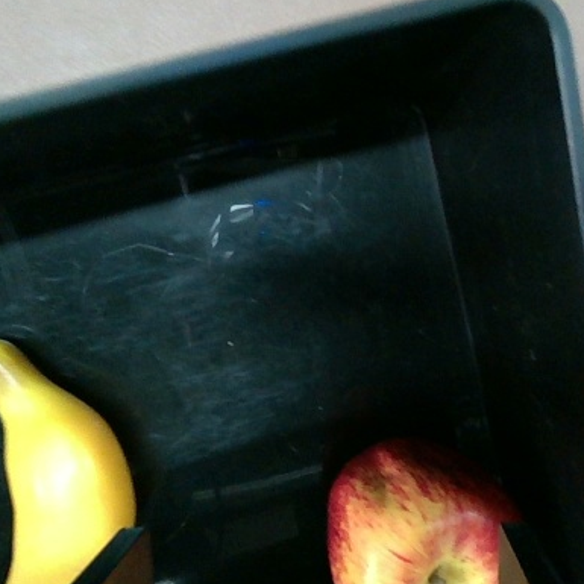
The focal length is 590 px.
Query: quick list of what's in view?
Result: apple, curved yellow fruit, dark bin, gripper tips
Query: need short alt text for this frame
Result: Two pieces of fruit in a dark plastic bin
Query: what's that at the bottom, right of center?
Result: It's a red and yellow apple.
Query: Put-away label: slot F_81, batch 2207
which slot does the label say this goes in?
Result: F_81
Query: How far does the arm still need to advance before the fingertips are even with the banana at (46, 493)? Roughly is fine.
Result: 3 centimetres in the pointing direction.
